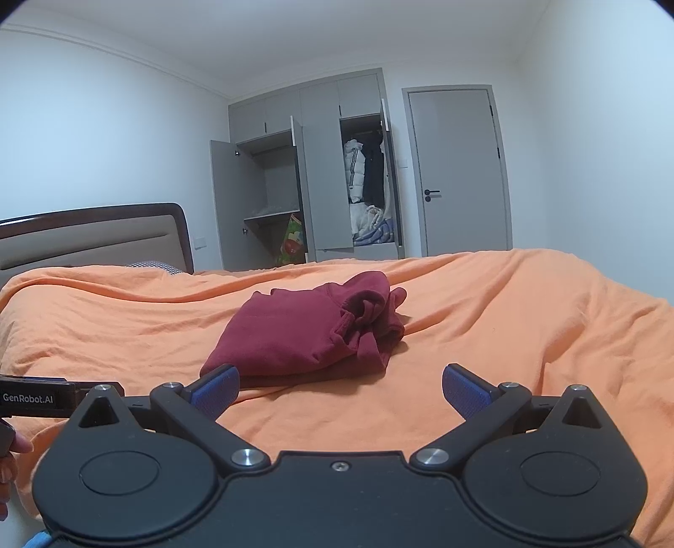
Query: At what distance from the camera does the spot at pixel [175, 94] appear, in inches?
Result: About 87.0 inches.
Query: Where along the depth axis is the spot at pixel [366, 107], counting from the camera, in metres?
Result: About 2.763 metres.
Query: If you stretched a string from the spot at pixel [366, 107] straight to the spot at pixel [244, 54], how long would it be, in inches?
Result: About 53.7 inches.
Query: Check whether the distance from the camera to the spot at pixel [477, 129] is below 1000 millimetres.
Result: No.
